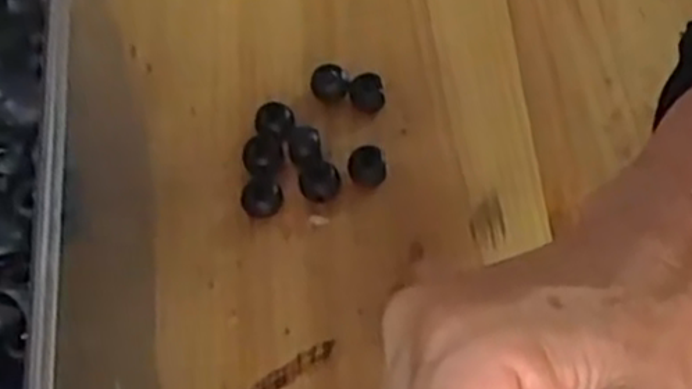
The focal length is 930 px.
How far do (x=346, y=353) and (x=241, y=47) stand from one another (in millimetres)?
163

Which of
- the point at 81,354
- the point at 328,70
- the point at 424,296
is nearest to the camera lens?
the point at 424,296

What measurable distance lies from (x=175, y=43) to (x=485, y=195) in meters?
0.16

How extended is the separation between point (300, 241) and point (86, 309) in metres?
0.08

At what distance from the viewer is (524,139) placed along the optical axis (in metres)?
0.37

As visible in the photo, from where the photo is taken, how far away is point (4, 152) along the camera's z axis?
0.25 meters

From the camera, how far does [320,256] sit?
354mm

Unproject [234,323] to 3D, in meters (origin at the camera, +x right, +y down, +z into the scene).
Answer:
(-0.040, 0.047, 0.343)

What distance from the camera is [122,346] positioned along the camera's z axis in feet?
1.12

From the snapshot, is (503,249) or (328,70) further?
(328,70)

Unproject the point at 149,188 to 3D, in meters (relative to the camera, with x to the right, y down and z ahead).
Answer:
(-0.077, -0.002, 0.372)

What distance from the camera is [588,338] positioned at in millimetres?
206

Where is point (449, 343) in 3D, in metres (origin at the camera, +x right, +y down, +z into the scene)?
(0.023, 0.032, 0.201)

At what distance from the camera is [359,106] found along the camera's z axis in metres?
0.38

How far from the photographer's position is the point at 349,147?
376mm

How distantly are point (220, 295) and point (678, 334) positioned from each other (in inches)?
7.33

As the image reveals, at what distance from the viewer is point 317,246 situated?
1.166 ft

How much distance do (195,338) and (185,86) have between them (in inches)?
4.57

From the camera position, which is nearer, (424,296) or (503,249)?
(424,296)

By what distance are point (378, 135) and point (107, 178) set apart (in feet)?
0.35

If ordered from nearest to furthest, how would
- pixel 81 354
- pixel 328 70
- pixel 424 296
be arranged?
1. pixel 424 296
2. pixel 81 354
3. pixel 328 70

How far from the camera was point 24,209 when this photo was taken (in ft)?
0.79

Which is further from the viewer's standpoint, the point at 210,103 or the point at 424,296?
the point at 210,103
